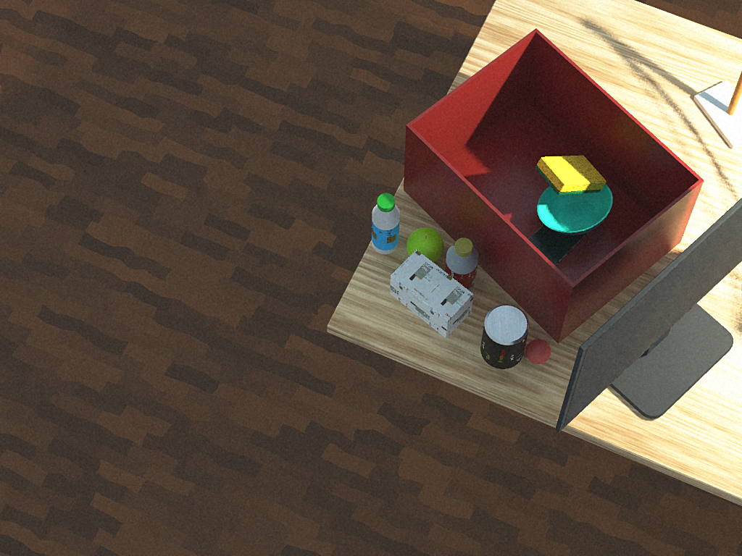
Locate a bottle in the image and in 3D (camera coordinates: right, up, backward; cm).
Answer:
(462, 263), at (15.4, 2.5, -267.9)

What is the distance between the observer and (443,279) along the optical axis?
270.2cm

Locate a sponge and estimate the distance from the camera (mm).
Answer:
(570, 174), 2741 mm

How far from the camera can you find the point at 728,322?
2747mm

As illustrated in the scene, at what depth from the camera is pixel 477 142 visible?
2.903 m

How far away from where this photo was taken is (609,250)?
2805 mm

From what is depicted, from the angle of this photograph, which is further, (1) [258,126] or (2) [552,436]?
(1) [258,126]

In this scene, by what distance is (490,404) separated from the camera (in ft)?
11.878

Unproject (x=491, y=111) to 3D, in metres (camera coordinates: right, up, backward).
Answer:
(0.217, 0.300, -2.868)

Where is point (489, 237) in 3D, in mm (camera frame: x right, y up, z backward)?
(199, 68, -2679)

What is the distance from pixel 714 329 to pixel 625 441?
26.1cm

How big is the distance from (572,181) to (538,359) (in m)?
0.312

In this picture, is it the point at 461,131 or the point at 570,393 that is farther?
the point at 461,131

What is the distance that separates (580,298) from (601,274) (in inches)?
2.16

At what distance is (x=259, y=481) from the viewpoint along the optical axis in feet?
11.608

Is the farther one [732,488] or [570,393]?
[732,488]

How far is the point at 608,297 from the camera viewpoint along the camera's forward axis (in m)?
2.737

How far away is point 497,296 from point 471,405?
2.917 feet

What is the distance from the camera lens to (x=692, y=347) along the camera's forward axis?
106.90 inches
